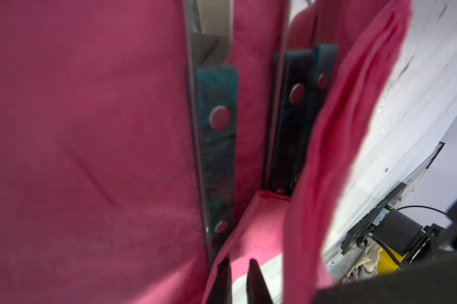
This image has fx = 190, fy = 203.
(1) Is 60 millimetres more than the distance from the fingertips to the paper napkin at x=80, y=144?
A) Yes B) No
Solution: B) No
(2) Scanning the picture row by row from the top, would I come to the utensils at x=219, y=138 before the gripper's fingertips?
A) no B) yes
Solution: B) yes
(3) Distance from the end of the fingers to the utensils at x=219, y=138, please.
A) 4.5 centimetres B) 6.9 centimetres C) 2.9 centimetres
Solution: B) 6.9 centimetres
